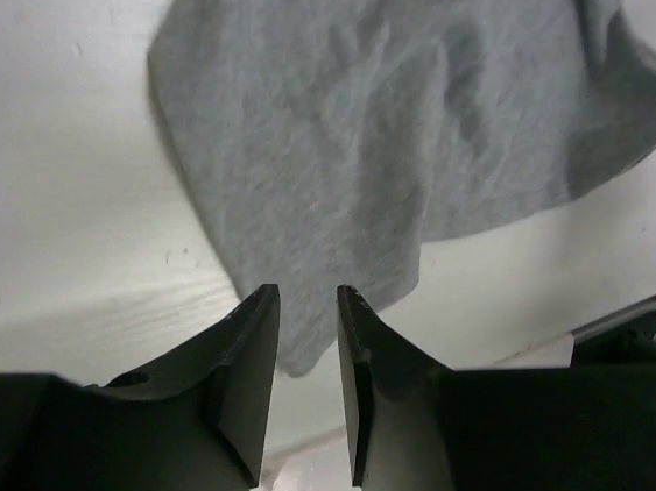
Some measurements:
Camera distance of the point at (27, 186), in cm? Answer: ~16.6 cm
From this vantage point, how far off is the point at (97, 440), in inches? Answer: ~1.2 in
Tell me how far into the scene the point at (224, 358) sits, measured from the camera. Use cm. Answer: ~8.5 cm
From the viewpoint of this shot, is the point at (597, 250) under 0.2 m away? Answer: nope
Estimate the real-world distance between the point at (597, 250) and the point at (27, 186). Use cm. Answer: ~43.2 cm
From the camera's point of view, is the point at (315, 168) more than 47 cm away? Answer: nope
